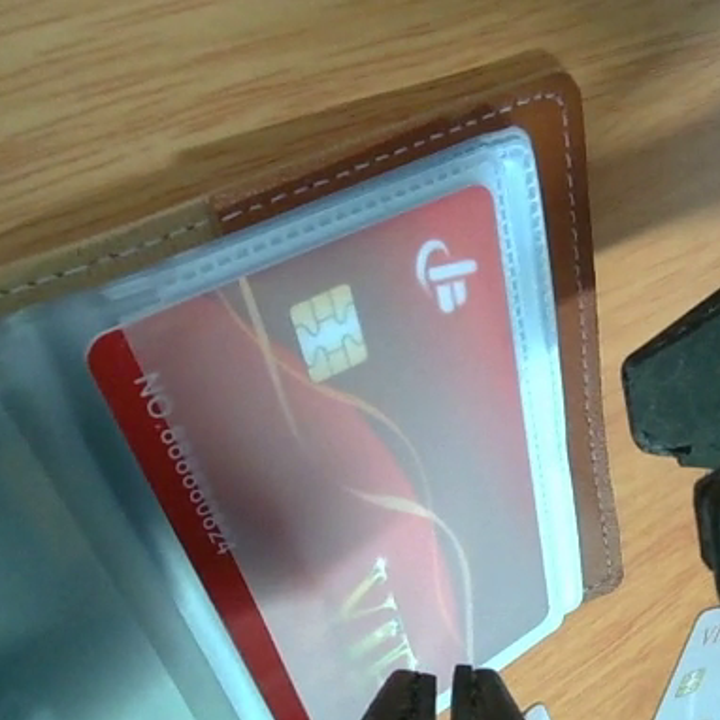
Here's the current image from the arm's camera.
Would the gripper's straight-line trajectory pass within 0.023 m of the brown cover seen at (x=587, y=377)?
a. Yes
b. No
b.

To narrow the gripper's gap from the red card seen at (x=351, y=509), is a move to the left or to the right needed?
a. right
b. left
b.

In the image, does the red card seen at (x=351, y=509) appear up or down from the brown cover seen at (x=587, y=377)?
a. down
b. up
a.

